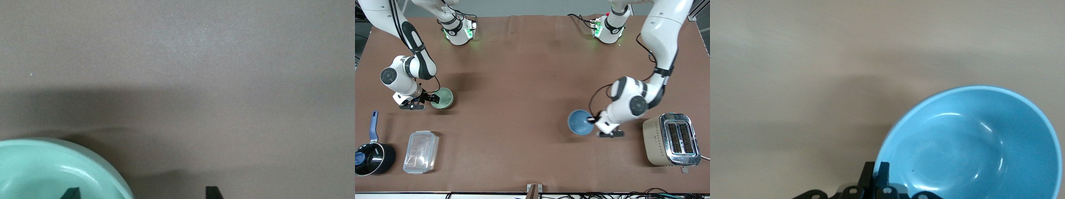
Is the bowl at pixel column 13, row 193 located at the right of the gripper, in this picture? No.
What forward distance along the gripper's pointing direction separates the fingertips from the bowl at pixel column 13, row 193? 0.5 inches.
